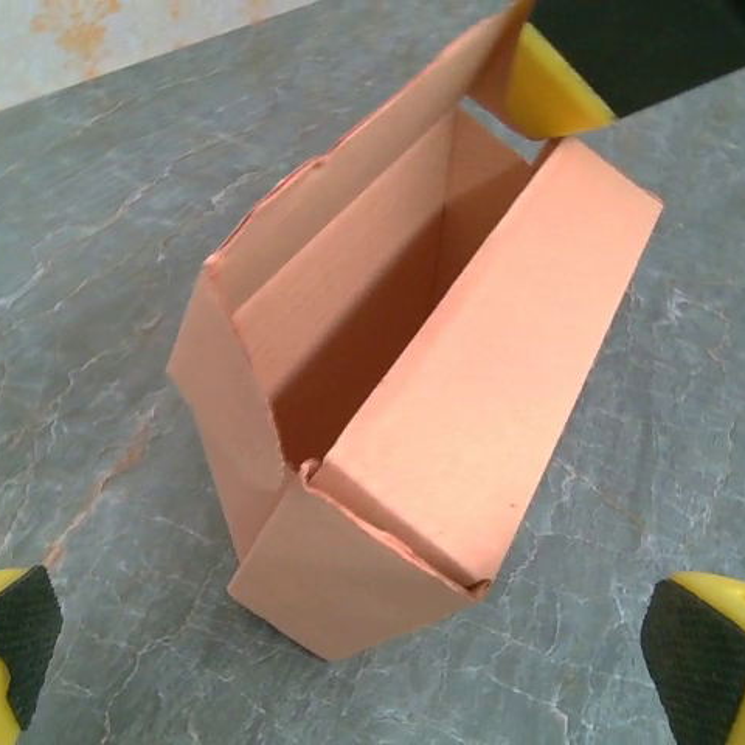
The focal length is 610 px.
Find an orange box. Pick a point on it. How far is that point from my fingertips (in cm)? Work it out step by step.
Where the fingertips would meet: at (352, 599), depth ≈ 9.4 cm
Orange box: at (399, 390), depth ≈ 12.6 cm
Ahead = object depth − fingertip depth = 12.6 − 9.4 = 3.2 cm
Right of the fingertips ≈ 1.0 cm
Down from the fingertips ≈ -3.1 cm
Straight-line distance = √(ahead² + right² + down²) = √(3.2² + 1.0² + (-3.1)²) = 4.6 cm
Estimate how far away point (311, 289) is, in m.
0.159
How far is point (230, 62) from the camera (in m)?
0.427
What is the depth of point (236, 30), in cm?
46.0
